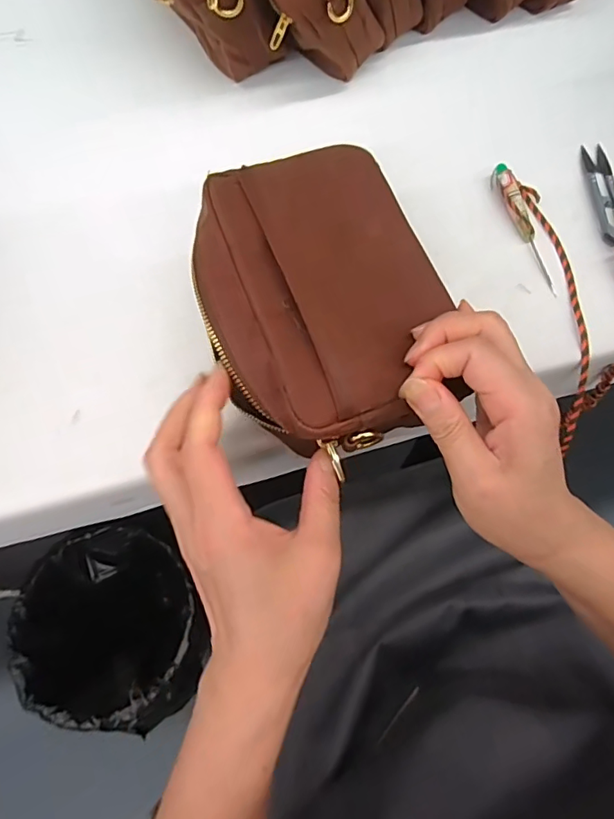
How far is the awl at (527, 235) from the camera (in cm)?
38.9
